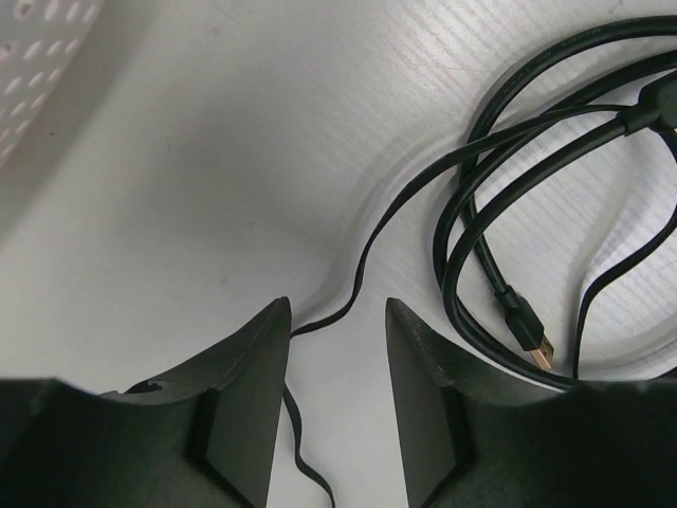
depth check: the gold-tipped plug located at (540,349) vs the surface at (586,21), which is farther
the gold-tipped plug located at (540,349)
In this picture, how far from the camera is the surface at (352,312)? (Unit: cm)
18.1cm
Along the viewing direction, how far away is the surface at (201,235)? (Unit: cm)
16.6cm
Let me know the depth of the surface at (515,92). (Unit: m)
0.131m
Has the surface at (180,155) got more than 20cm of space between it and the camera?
no
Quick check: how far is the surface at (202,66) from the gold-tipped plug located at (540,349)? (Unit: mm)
167mm
